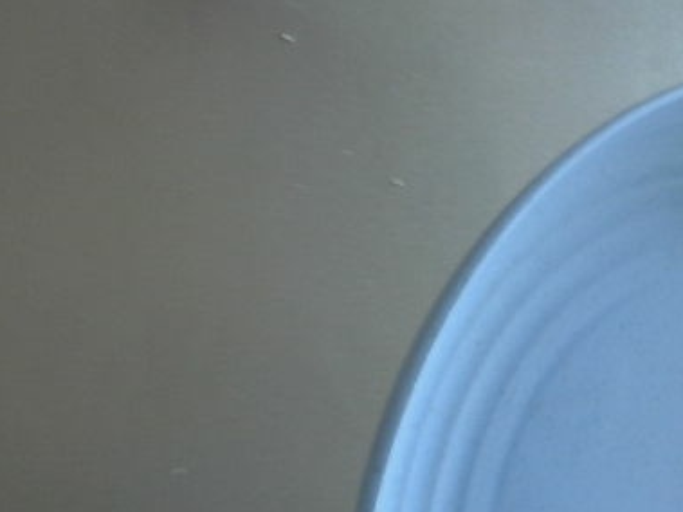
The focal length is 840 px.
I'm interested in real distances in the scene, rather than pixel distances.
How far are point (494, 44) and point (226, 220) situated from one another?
5.41 inches

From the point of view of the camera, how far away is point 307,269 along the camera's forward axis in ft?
0.97

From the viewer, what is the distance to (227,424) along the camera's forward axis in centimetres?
28.0

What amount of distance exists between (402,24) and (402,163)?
5.3 centimetres

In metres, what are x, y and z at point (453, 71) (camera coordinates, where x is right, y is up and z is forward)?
(0.044, 0.072, 0.328)

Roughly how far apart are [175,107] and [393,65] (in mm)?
89

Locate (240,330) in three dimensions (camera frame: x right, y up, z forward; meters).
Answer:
(-0.034, -0.025, 0.283)

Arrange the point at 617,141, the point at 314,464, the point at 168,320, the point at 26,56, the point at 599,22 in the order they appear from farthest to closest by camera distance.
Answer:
the point at 599,22 → the point at 314,464 → the point at 168,320 → the point at 26,56 → the point at 617,141

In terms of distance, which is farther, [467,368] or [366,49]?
[366,49]

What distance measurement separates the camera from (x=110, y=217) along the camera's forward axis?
26.2cm

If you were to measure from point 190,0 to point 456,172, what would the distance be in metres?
0.12

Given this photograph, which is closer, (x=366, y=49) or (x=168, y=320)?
(x=168, y=320)

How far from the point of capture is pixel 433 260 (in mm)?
321

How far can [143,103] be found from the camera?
0.879ft

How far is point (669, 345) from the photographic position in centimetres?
20.8

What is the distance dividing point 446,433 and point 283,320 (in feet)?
0.39

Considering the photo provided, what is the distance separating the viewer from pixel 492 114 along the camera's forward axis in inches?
13.26

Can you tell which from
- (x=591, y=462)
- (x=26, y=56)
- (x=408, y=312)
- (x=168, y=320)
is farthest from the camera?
(x=408, y=312)

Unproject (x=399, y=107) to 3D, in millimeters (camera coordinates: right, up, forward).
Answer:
(22, 56, 315)

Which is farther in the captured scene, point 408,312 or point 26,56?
point 408,312

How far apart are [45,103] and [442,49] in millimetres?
154

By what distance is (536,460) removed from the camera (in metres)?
0.20

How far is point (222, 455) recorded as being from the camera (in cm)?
27.9
